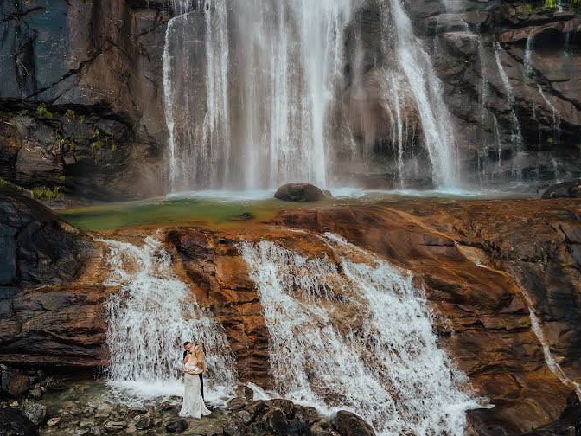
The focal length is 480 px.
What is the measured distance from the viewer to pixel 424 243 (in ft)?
38.5

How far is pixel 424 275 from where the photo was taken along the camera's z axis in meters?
10.4

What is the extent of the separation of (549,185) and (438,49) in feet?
25.2

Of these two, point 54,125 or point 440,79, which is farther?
point 440,79

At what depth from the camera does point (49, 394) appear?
7.59m

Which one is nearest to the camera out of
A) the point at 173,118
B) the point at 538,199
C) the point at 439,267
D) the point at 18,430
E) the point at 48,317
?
the point at 18,430

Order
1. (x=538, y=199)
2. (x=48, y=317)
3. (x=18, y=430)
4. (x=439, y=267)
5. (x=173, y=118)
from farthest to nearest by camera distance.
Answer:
(x=173, y=118), (x=538, y=199), (x=439, y=267), (x=48, y=317), (x=18, y=430)

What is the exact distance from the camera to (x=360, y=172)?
67.9ft

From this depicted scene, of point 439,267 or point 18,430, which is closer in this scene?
point 18,430

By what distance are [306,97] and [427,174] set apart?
20.2ft

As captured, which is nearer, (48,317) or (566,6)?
(48,317)

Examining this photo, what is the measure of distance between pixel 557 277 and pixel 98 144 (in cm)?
1426

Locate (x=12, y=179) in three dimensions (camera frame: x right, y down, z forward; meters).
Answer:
(-9.11, -1.26, 15.07)

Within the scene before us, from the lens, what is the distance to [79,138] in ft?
52.9

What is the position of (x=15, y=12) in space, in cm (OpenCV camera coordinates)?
(-940, -702, 1572)

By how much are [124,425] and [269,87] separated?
16639 mm

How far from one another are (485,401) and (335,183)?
1286 centimetres

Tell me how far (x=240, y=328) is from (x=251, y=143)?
12.5 m

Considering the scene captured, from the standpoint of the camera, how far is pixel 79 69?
53.2 ft

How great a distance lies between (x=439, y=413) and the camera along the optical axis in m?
8.58

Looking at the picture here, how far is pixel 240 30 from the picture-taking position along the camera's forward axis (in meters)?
20.9

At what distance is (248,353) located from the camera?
8.86 meters

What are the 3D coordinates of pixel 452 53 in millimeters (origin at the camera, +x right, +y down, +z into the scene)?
(7242, -7400, 22166)
